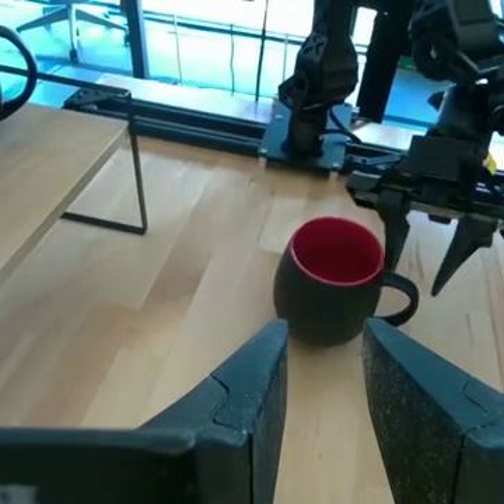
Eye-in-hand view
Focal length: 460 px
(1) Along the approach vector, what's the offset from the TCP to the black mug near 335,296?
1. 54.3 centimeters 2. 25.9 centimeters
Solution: 2
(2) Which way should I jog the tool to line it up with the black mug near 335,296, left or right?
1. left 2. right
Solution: 2
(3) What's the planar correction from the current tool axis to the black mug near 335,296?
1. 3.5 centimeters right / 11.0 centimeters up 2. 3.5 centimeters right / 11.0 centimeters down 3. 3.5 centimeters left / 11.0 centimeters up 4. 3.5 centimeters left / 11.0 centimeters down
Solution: 2
